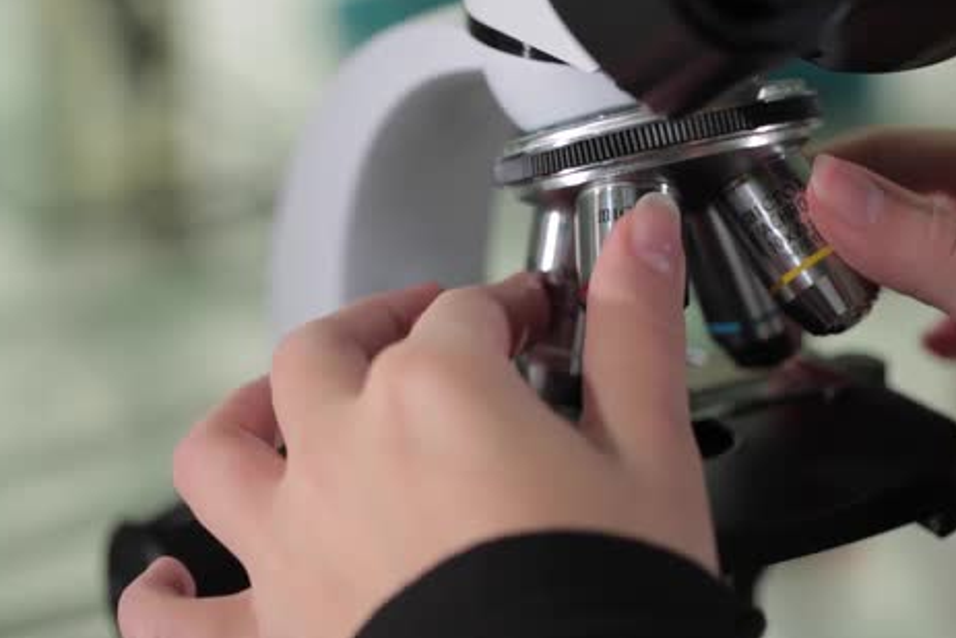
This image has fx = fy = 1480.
The distance from the camera to the knurled focus ring @ (653, 137) is 0.278 metres.
The distance from the camera to the microscope objective lens @ (793, 248) is 0.288 metres.
Measured end to end, the knurled focus ring @ (653, 137) is approximately 0.063 metres.
